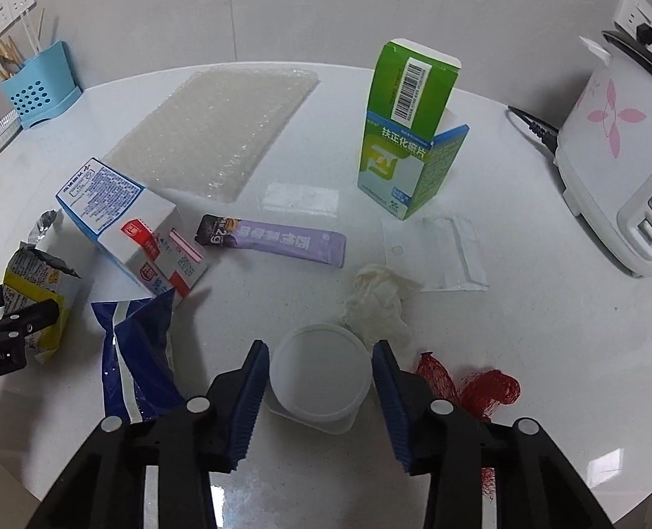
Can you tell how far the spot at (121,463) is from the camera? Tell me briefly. About 5 cm.
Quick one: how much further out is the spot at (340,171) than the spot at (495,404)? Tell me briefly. Roughly 10 cm.
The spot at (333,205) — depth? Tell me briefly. Somewhere near 22 cm.
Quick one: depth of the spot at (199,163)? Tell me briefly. 24 cm or so.
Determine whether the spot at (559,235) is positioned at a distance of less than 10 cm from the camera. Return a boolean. false
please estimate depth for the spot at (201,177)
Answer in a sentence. The depth is 23 cm.
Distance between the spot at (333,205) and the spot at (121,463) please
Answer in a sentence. I get 21 cm.
